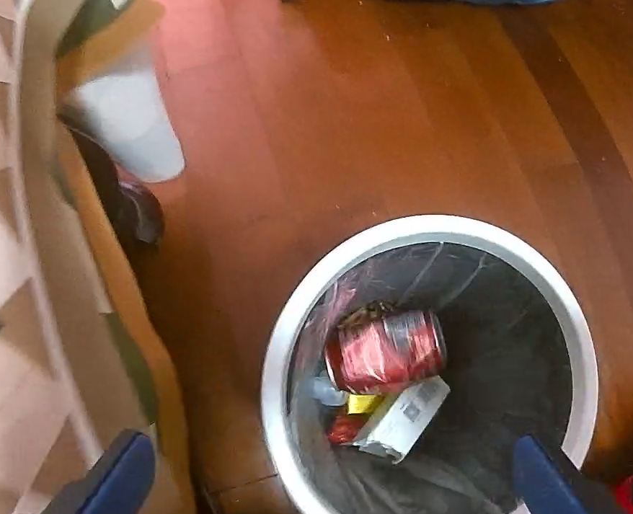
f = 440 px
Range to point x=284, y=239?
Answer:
55.9 centimeters.
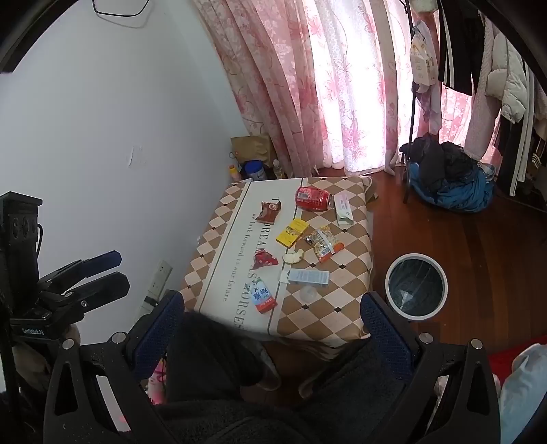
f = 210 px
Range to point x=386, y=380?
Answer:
27.6 centimeters.
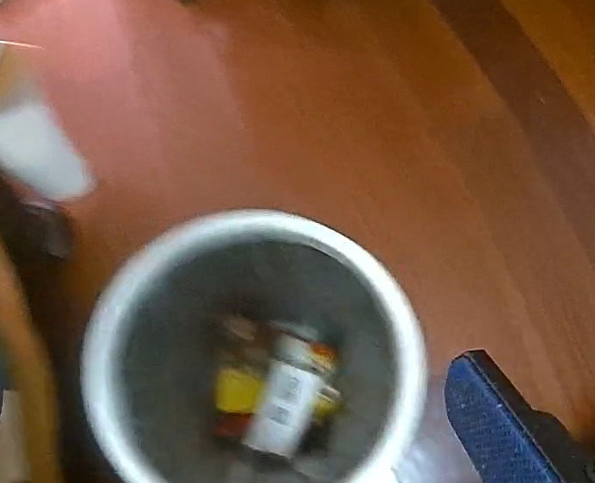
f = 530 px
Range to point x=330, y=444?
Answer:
50.8 centimeters.
